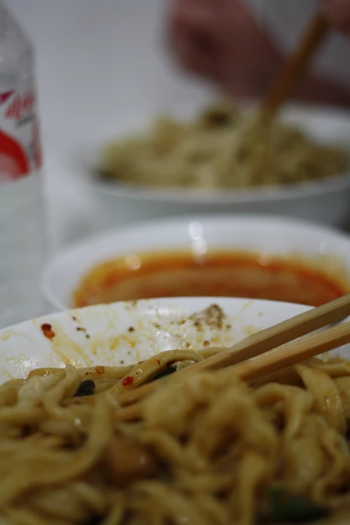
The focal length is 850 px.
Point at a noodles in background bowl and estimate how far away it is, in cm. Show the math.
Location: (221, 153)
Edge pixels: (104, 153), (346, 153)
Span in the image = 346 - 104 = 242 px
Real span ≈ 15.9 cm
Depth = focal length × real span / span in the image = 850 × 15.9 / 242 = 55.8 cm
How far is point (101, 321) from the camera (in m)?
0.346
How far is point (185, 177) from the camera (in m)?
0.542
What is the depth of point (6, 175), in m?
0.396
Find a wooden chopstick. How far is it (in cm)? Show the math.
Location: (294, 66)
Edge pixels: (263, 118), (323, 16)
Span in the image = √((323 - 263)² + (118 - 16)²) = 118 px
Real span ≈ 7.4 cm
Depth = focal length × real span / span in the image = 850 × 7.4 / 118 = 53.3 cm
